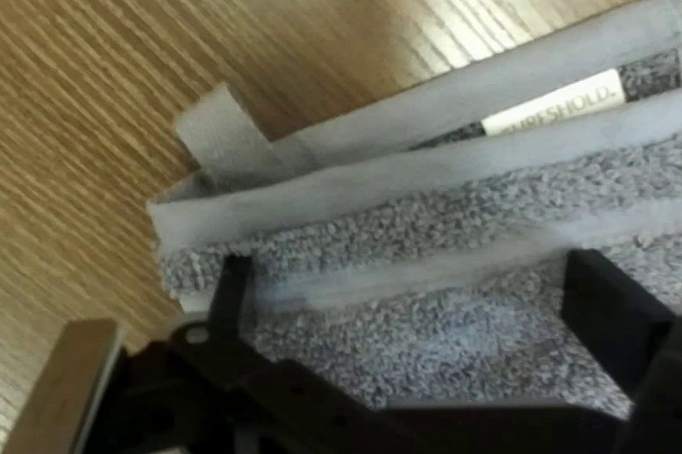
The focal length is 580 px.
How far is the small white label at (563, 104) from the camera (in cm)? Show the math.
Physical span ≈ 4.1 cm
Opposite edges: (485, 130), (621, 85)
Apparent span = √((621 − 485)² + (130 − 85)²) = 143 px
Depth = focal length × physical span ÷ apparent span = 580 × 4.1 ÷ 143 = 16.6 cm
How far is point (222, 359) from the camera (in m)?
0.11
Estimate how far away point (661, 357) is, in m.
0.10
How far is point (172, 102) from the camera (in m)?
0.17
